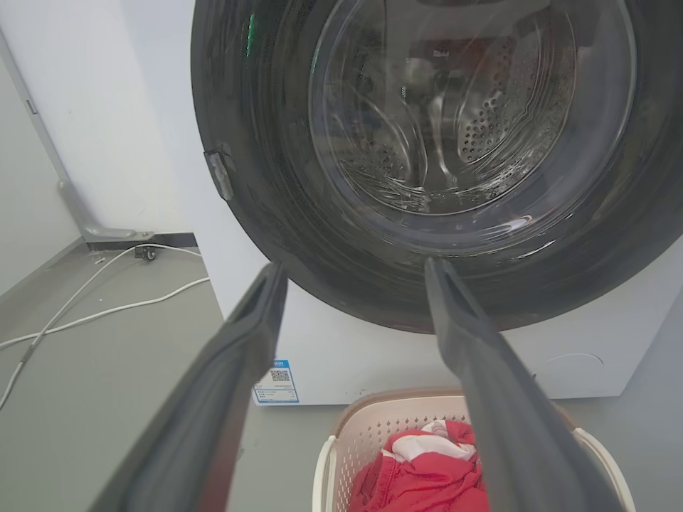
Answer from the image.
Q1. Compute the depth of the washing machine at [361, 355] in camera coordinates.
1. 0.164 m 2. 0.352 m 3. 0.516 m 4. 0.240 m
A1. 3.

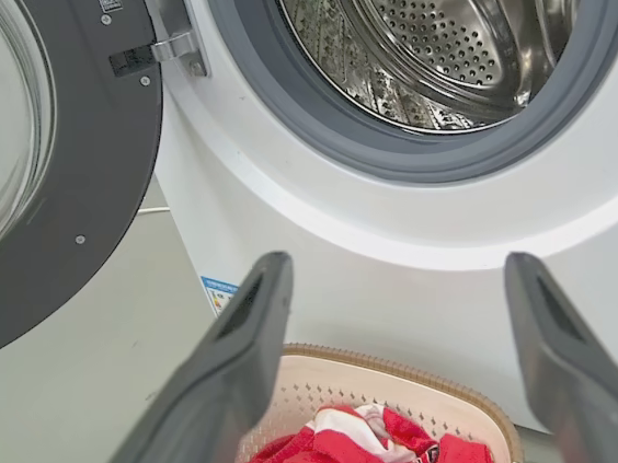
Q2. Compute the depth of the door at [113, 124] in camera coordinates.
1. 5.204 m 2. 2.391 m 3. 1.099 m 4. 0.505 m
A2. 4.

